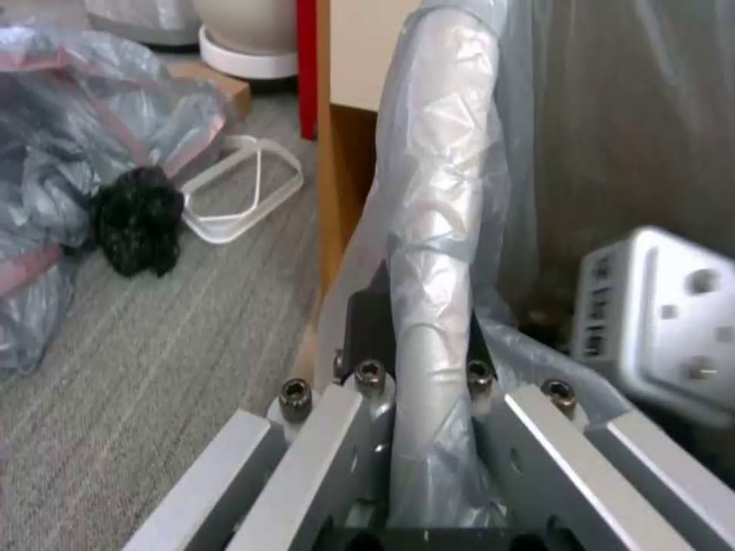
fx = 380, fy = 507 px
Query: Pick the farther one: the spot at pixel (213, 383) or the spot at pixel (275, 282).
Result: The spot at pixel (275, 282)
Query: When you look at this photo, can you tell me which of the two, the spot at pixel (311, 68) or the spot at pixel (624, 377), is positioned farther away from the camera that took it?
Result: The spot at pixel (311, 68)
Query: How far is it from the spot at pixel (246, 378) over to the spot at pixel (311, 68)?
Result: ~21.9 inches
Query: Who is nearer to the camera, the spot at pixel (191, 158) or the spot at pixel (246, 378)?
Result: The spot at pixel (246, 378)
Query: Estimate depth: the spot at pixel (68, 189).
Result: ~22.0 inches
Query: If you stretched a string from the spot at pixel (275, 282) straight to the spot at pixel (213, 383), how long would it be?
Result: ~6.4 inches
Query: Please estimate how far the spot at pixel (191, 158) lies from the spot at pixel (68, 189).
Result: ~8.0 inches
